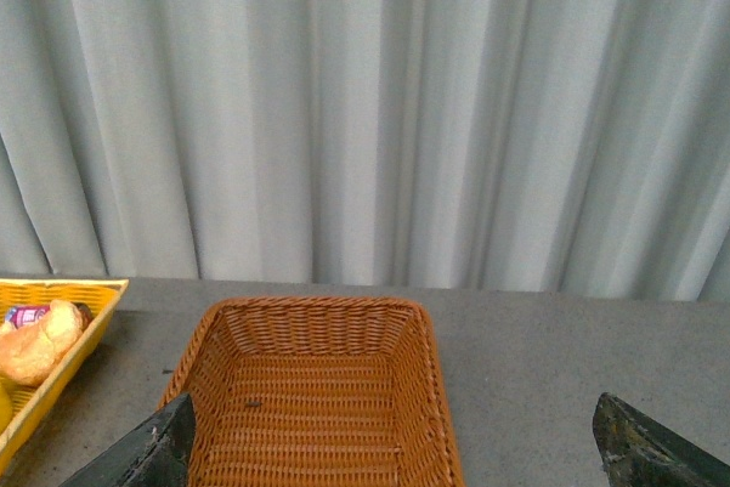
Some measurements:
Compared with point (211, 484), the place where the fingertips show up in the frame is higher.
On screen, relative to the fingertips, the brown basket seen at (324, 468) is lower.
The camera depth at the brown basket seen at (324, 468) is 419 millimeters.
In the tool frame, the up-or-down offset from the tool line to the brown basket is 268 millimeters down.
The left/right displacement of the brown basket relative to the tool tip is 27 millimeters to the left.
